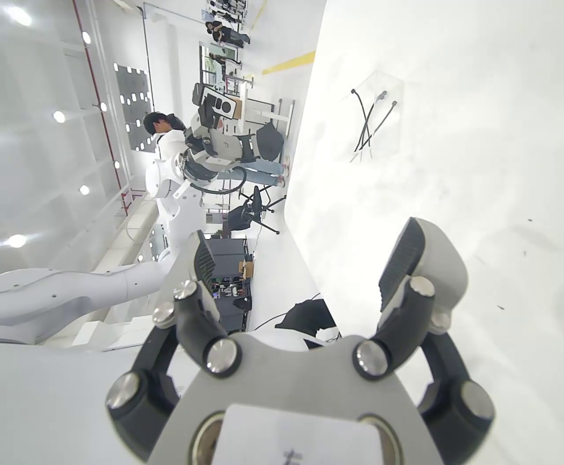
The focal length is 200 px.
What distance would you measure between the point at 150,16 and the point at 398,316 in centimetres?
779.6

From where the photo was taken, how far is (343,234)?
1.131 ft

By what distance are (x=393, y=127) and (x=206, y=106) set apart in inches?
12.06

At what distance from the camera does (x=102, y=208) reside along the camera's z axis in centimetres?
508.4

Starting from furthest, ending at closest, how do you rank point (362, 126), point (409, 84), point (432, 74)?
point (362, 126) > point (409, 84) > point (432, 74)

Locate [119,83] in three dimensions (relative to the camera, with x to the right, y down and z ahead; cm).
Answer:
(-457.6, -340.6, 501.2)

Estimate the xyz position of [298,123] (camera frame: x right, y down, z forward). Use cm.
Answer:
(-0.2, -114.1, 238.9)

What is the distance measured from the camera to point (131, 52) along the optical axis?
4916 millimetres

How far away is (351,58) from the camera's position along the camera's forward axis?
0.344 meters

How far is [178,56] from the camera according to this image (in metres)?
5.215

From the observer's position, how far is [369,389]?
0.168ft

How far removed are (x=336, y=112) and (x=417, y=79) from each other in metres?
0.175

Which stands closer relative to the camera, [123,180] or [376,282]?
[376,282]

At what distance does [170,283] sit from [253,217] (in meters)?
2.840

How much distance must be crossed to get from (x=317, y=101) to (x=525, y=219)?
1.429 feet

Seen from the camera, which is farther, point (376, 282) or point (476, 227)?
point (376, 282)

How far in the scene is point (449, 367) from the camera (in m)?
0.062

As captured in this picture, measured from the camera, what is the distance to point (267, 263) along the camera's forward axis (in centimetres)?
348.5

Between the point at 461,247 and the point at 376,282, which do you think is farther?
the point at 376,282

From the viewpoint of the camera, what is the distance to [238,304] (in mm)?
4727

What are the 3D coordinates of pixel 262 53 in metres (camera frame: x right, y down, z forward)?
(-0.760, -3.402, 4.062)

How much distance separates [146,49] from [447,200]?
24.749 ft

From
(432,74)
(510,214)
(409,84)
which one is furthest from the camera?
(409,84)
